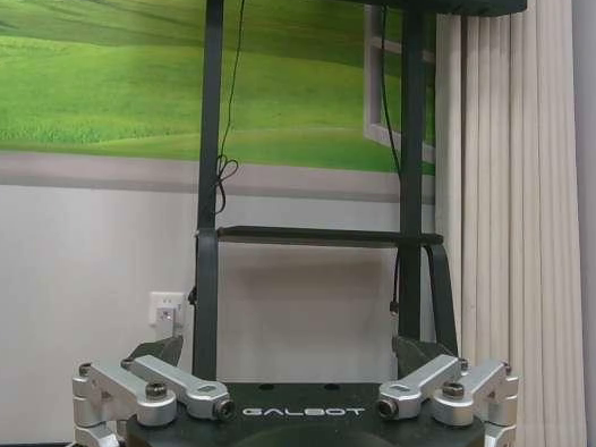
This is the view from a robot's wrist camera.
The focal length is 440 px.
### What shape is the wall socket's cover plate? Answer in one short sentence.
The cover plate is rectangular.

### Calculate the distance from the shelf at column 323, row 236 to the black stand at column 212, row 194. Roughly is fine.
Around 0.28 m

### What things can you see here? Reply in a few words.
Black stand, curtain, wall socket, cables, green mural, gripper

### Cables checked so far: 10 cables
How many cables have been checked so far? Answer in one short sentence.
So far, 10 cables have been checked.

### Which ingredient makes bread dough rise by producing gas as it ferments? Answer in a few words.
Yeast

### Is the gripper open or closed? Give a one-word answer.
Open

